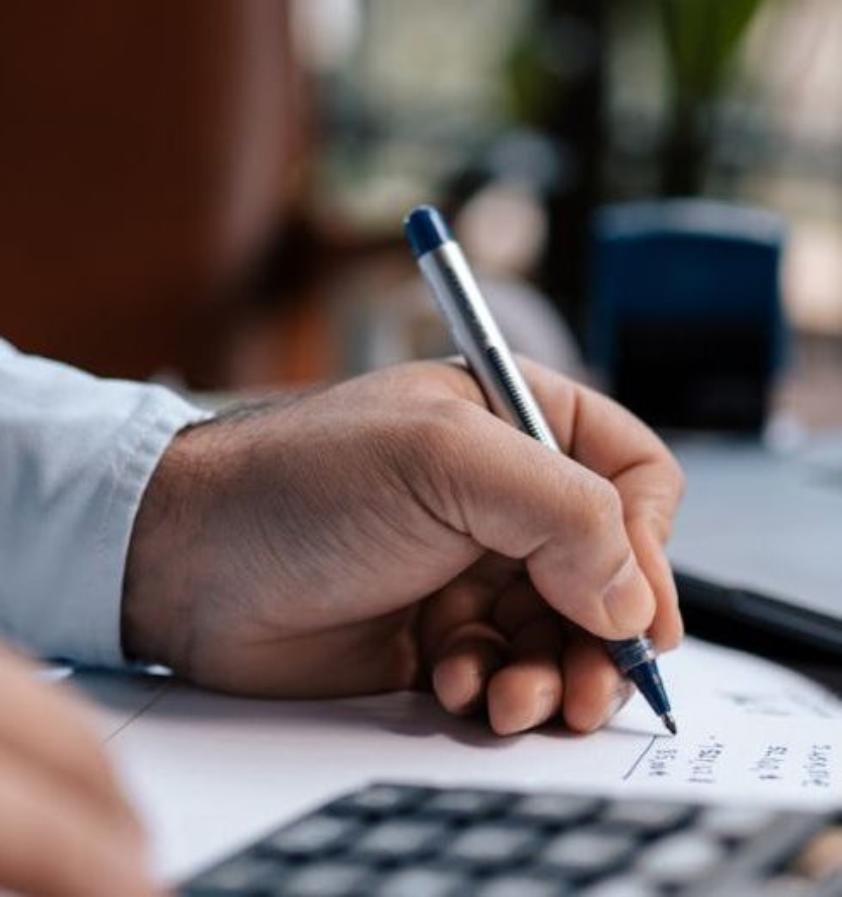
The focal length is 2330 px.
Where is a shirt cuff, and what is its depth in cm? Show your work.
Position in the image: (122, 518)
Edges: (85, 662), (160, 387)
Span in the image = √((160 − 85)² + (662 − 387)²) = 285 px
Actual span ≈ 6.5 cm
Depth = focal length × actual span / span in the image = 2330 × 6.5 / 285 = 53.1 cm
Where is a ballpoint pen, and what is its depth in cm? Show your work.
Position in the image: (507, 392)
Edges: (420, 207), (672, 732)
Span in the image = √((672 − 420)² + (732 − 207)²) = 582 px
Actual span ≈ 13.7 cm
Depth = focal length × actual span / span in the image = 2330 × 13.7 / 582 = 54.8 cm
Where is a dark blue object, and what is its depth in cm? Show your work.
Position in the image: (688, 310)
Edges: (671, 201), (707, 427)
Span in the image = √((707 − 671)² + (427 − 201)²) = 229 px
Actual span ≈ 8.2 cm
Depth = focal length × actual span / span in the image = 2330 × 8.2 / 229 = 83.4 cm
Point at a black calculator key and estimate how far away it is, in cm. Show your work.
Position in the image: (311, 835)
Edges: (262, 848), (359, 825)
Span in the image = √((359 − 262)² + (848 − 825)²) = 100 px
Actual span ≈ 1.8 cm
Depth = focal length × actual span / span in the image = 2330 × 1.8 / 100 = 41.9 cm
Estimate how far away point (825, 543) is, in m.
0.619
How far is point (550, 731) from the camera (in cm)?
50.6
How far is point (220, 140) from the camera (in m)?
1.089
